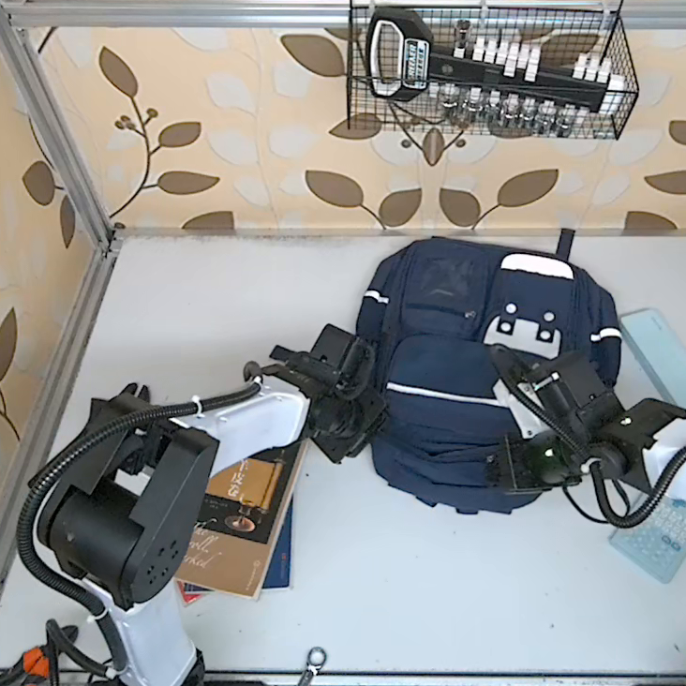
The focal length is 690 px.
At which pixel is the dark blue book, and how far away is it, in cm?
(280, 561), 85.1 cm
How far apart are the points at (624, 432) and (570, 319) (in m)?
0.421
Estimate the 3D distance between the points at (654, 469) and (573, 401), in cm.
11.1
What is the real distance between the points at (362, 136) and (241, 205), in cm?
25.7
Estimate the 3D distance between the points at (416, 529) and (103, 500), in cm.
49.1
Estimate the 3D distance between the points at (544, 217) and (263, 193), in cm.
49.8
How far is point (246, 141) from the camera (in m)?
1.121
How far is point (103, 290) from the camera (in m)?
1.167
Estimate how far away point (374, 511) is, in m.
0.924
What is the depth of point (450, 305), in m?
1.062
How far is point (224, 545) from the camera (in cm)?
84.8
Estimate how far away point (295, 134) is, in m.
1.109
